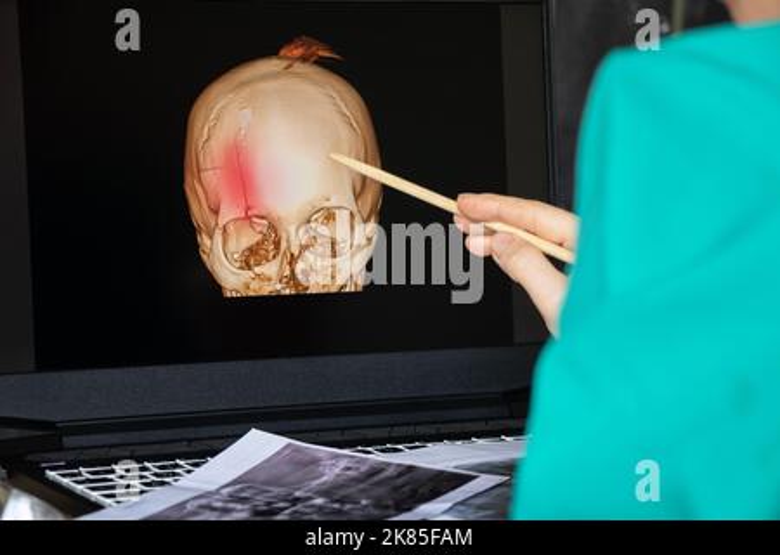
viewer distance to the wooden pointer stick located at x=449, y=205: 108.6 centimeters
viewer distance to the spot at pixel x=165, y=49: 128.2 centimeters
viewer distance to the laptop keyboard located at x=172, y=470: 120.4 centimeters
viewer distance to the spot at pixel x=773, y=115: 77.8 centimeters
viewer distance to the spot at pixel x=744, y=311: 78.3 centimeters
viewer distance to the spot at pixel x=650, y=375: 78.9 centimeters
